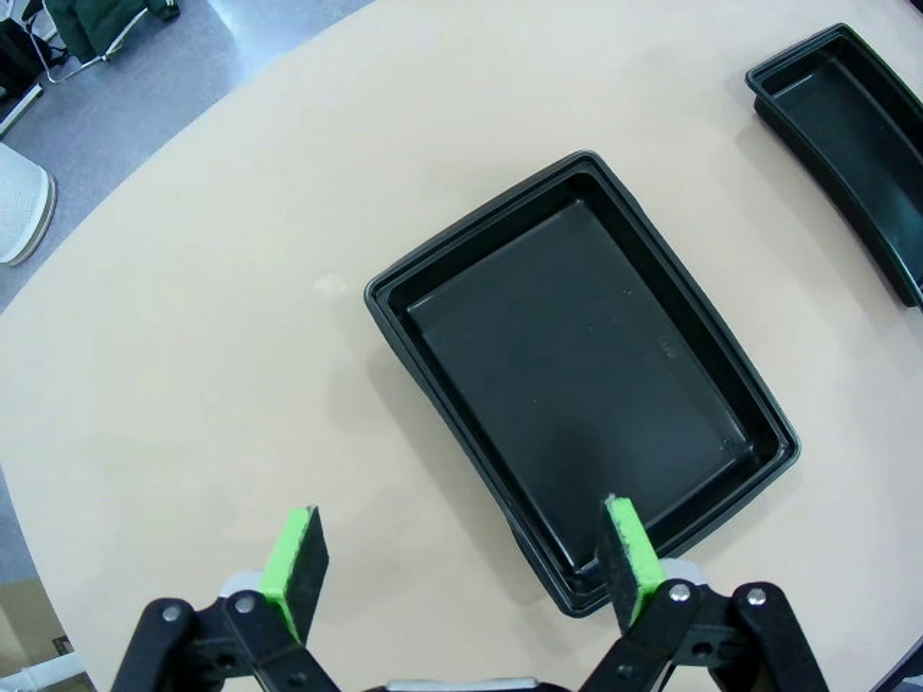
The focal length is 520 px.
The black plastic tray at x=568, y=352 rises 2.9 cm from the table.
